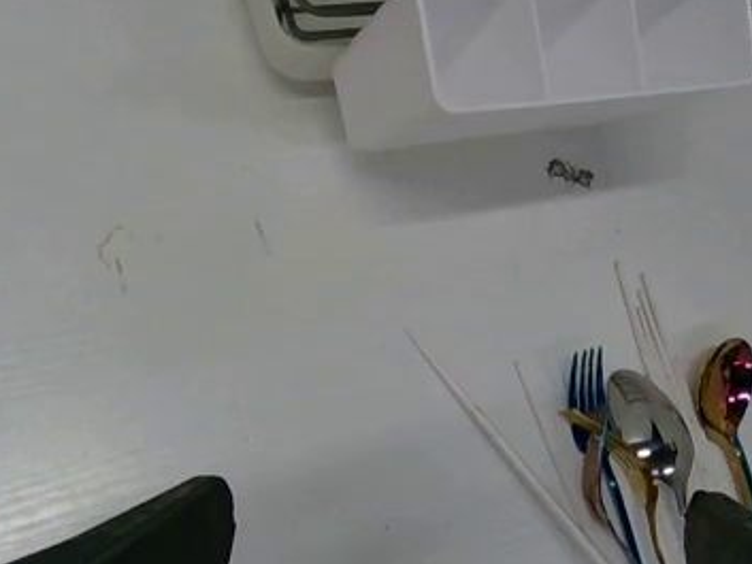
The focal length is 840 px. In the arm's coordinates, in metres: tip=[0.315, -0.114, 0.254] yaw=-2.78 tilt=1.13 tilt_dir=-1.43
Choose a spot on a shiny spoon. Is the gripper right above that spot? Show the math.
Shiny spoon: at (727, 377)
Spot straight below the gripper: (247, 545)
Offset right in the image ≈ 0.247 m
Offset up in the image ≈ 0.095 m
Image right, in the arm's axes = (cos(yaw), sin(yaw)) = (cos(-2.78), sin(-2.78)) = (-0.935, -0.354)
Image up, in the arm's axes = (-sin(yaw), cos(yaw)) = (0.354, -0.935)
Move = offset right · image right + offset up · image up = 0.247 · (-0.935, -0.354) + 0.095 · (0.354, -0.935) = (-0.197, -0.176) m
Target = tip + move = (0.315, -0.114) + (-0.197, -0.176) = (0.118, -0.290) m
Length of the move = √((-0.197)² + (-0.176)²) = 0.264 m
Lined up (within 0.02 m)? 0.264 ≥ 0.02, so no
